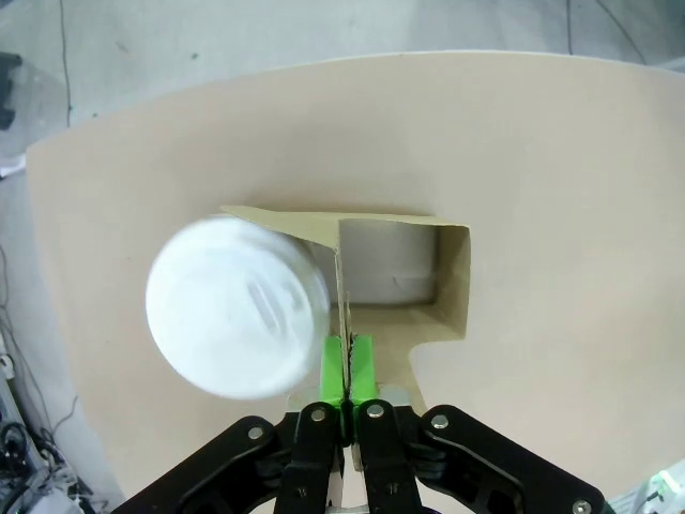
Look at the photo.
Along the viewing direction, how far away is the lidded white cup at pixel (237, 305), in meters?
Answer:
0.250
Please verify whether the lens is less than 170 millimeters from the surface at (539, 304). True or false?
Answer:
False
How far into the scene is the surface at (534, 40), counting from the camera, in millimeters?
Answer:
1124
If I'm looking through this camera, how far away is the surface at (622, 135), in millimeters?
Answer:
329
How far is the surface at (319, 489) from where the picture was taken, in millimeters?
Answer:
82
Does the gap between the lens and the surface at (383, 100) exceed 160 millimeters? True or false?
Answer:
True
